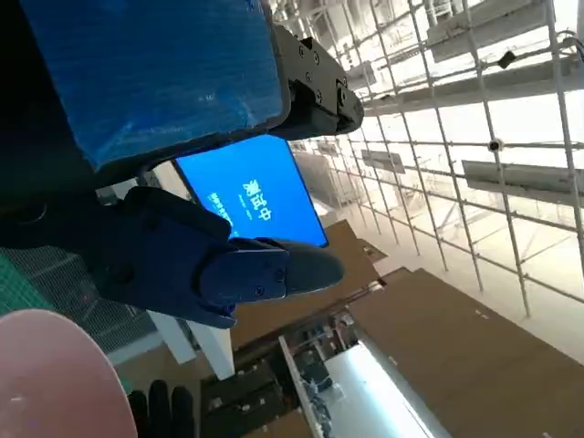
[INFO] estimated depth of point column 74, row 398: 31.6 centimeters.
[INFO] lens-to-point column 66, row 370 distance: 31.5 centimeters.
[INFO] deeper of point column 26, row 337 and point column 251, row 229: Point column 251, row 229.
[INFO] more distant: point column 305, row 226 or point column 18, row 343: Point column 305, row 226.
[INFO] point column 45, row 350 distance from viewpoint: 30.0 centimeters.
